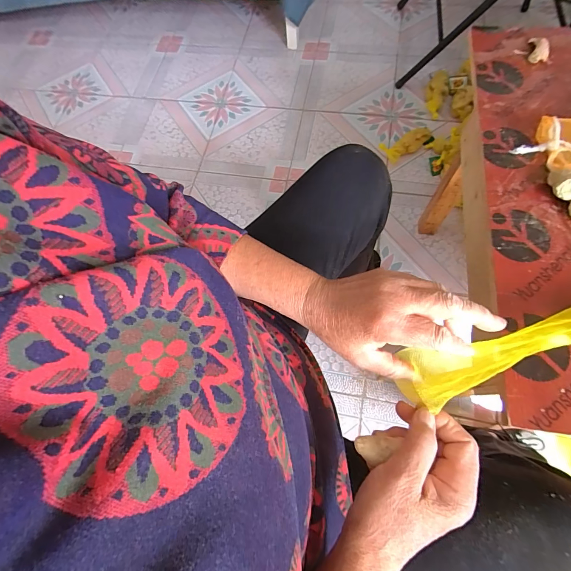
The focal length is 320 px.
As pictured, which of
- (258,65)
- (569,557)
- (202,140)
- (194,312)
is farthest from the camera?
(258,65)

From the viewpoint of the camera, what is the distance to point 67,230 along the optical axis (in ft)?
0.54

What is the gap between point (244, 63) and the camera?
1257 mm

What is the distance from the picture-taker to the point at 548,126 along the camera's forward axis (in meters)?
0.42

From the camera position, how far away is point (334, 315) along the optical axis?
27.3cm

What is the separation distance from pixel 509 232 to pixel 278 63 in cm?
121.5

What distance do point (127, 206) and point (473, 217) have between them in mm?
565

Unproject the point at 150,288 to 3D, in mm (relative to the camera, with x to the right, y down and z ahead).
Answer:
(-72, 2, 170)

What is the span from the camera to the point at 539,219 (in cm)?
39.9

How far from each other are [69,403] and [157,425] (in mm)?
39

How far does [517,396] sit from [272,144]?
40.33 inches

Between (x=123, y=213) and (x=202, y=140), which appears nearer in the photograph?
(x=123, y=213)

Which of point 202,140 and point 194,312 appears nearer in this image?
point 194,312

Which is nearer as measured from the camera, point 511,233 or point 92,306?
point 92,306

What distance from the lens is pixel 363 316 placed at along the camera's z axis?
0.833 ft

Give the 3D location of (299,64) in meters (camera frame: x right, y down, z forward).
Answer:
(0.056, -0.876, 1.260)

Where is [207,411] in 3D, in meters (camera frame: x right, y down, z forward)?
(-0.040, 0.066, 0.166)

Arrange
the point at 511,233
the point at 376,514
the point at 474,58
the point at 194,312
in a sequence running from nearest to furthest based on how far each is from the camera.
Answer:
the point at 194,312 → the point at 376,514 → the point at 511,233 → the point at 474,58

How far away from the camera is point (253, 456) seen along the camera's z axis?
0.568 ft

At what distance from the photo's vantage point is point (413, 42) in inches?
50.90

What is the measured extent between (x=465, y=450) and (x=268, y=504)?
0.523 ft

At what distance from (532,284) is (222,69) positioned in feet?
4.40

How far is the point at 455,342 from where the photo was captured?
251 millimetres
